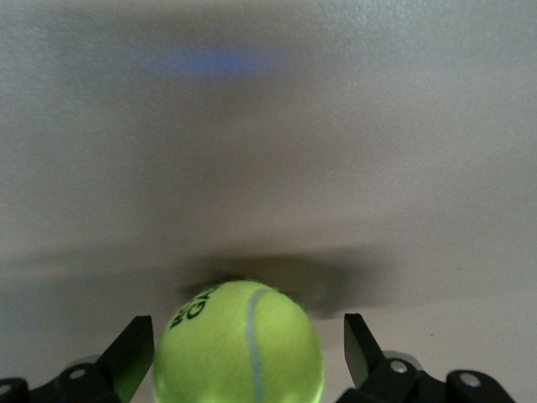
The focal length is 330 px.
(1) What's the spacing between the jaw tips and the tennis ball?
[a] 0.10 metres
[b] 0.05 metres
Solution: b
